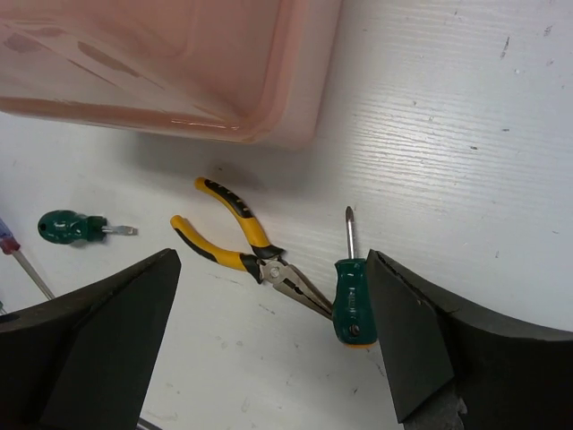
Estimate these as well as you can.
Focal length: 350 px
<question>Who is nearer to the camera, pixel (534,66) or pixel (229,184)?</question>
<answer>Pixel (534,66).</answer>
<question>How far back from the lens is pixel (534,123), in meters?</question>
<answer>Approx. 0.226 m.</answer>
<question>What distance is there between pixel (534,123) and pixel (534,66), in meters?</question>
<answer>Approx. 0.037 m.</answer>
